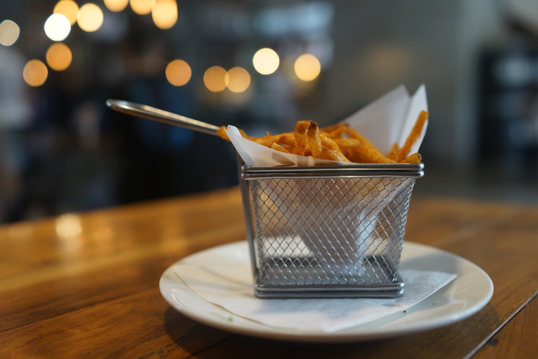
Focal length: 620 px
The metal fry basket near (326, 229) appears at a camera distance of 39.9 centimetres.
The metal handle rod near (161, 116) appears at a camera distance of 41.9 centimetres.
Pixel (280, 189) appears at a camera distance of 39.7 centimetres.
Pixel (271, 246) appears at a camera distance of 41.2 centimetres.
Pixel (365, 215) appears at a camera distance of 39.7 centimetres.
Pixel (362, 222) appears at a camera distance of 39.9 centimetres.
